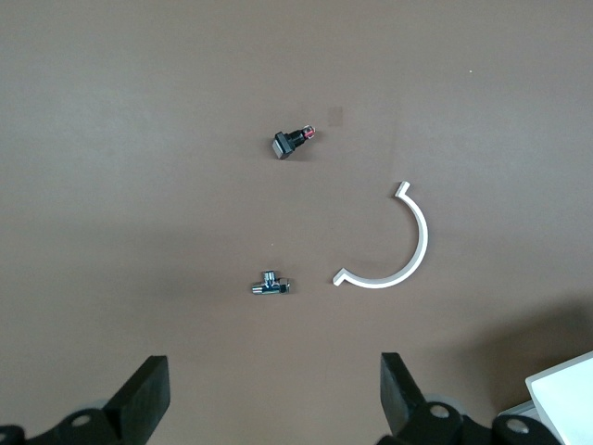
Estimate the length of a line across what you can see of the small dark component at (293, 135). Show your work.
Actual size: about 6.2 cm
Opposite edges: (274, 151), (307, 125)
Size in the image = sqrt((307 - 274)^2 + (151 - 125)^2) = 42 px
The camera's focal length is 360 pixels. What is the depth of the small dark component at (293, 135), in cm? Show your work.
Distance from the camera = focal length * actual size / size in the image = 360 * 6.2 / 42 = 53.1 cm
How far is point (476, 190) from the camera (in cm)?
55.9
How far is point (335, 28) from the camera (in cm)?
53.8
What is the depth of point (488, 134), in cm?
54.9
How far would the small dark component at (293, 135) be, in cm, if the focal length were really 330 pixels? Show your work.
Distance from the camera = focal length * actual size / size in the image = 330 * 6.2 / 42 = 48.7 cm
